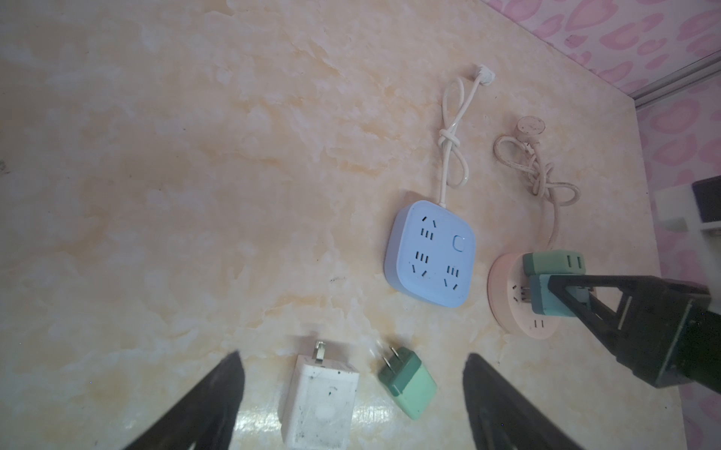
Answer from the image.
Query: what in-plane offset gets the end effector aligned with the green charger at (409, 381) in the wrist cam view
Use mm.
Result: right 59, down 147
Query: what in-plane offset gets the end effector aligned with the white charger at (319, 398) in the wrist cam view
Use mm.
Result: left 24, down 124
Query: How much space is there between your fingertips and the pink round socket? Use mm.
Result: 285
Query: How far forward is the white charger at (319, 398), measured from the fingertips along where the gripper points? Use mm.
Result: 64
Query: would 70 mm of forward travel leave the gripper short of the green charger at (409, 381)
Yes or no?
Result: yes
